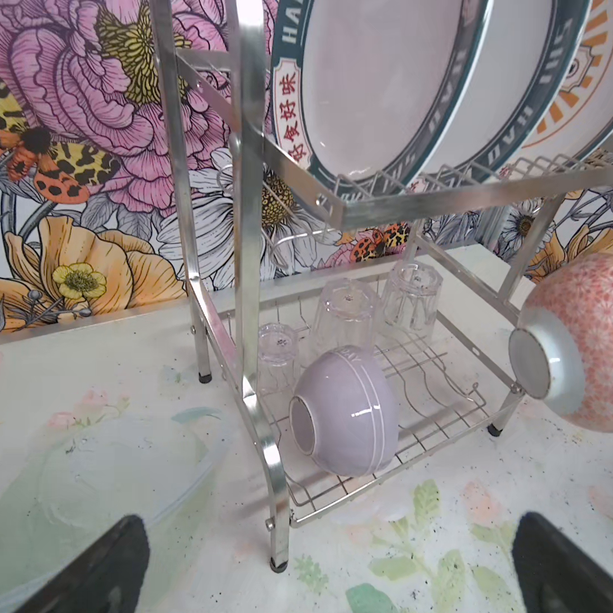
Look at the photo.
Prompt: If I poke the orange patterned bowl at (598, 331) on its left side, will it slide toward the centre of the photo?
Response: no

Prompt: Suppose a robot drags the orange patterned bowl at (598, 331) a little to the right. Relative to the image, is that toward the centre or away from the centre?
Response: away from the centre

